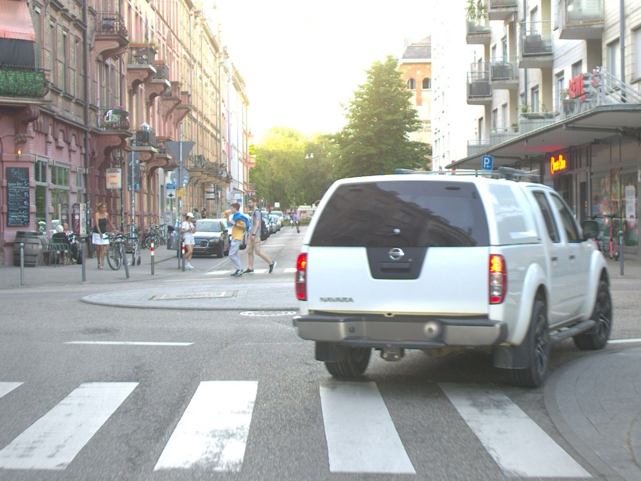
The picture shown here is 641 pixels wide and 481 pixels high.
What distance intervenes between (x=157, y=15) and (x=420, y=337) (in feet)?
194

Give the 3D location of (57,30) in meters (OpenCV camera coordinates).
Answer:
(-7.70, -6.11, 41.41)

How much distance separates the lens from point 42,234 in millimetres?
38373

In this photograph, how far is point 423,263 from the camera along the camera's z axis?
10865mm

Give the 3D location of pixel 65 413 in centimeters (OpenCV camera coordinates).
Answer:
(-186, 126, 1033)

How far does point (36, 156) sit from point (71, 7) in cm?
698

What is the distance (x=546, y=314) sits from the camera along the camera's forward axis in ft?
37.9

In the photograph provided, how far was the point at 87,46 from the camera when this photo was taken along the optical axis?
4752 cm

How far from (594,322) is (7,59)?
26.4 m

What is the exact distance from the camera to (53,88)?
38.4 metres

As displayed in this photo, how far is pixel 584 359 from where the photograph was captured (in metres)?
14.1

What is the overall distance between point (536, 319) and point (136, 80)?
168 ft

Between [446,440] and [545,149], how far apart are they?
40.2 m

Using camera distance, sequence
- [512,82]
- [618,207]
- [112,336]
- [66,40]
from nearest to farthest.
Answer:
[112,336]
[618,207]
[66,40]
[512,82]

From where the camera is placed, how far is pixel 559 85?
161ft

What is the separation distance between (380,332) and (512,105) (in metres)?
50.2

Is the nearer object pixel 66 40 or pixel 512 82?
pixel 66 40

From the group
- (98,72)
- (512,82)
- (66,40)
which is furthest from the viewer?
(512,82)

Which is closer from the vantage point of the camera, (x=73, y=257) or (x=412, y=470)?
(x=412, y=470)

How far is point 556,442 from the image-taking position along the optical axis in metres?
9.40

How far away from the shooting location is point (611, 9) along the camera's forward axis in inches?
1606

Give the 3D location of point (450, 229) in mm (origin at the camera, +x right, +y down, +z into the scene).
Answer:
(991, -84, 10873)
